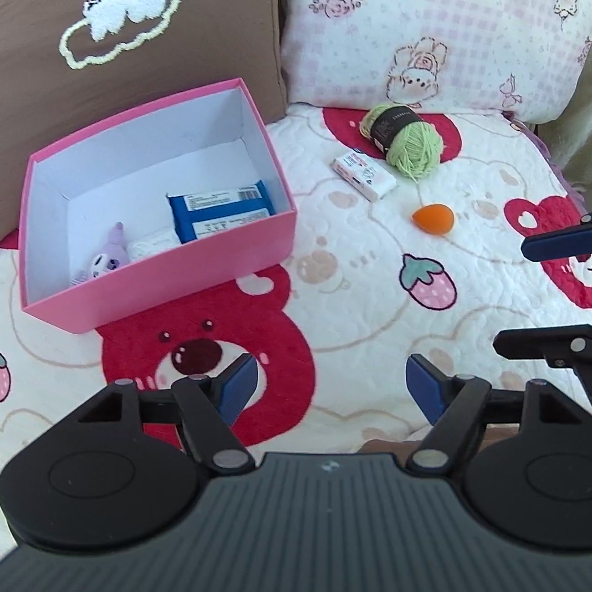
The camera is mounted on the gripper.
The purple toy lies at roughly 32.3 cm from the camera.
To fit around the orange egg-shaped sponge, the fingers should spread 5.2 cm.
